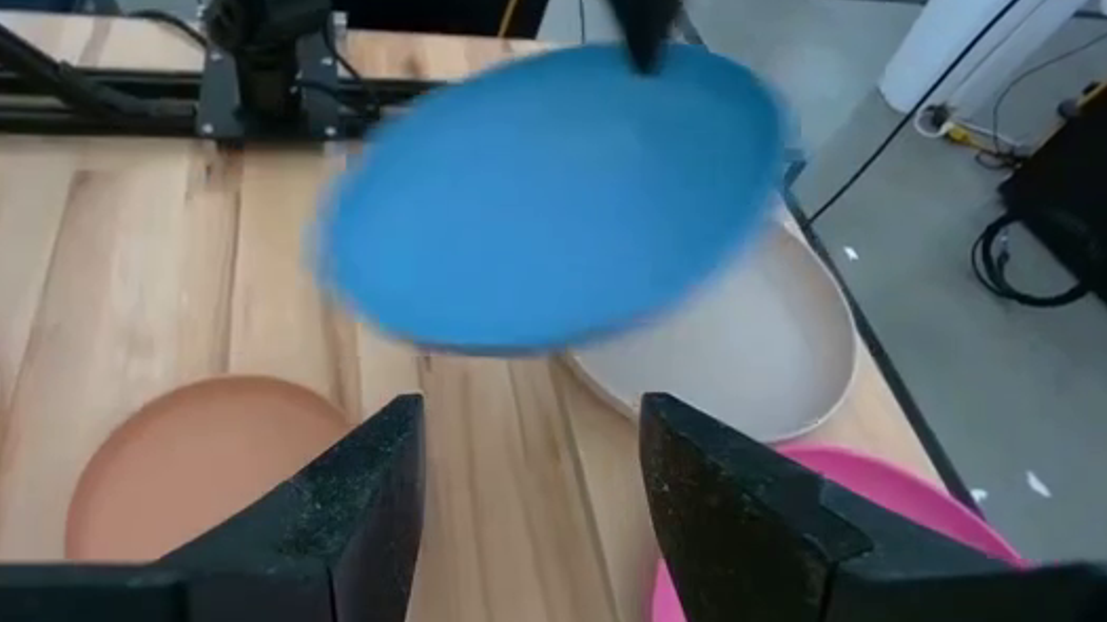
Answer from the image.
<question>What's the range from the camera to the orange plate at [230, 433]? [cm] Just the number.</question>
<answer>46.6</answer>
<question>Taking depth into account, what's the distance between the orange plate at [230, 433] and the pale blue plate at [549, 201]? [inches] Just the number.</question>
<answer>11.2</answer>
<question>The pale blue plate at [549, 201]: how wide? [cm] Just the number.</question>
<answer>19.9</answer>
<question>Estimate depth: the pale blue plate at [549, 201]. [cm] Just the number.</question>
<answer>31.7</answer>
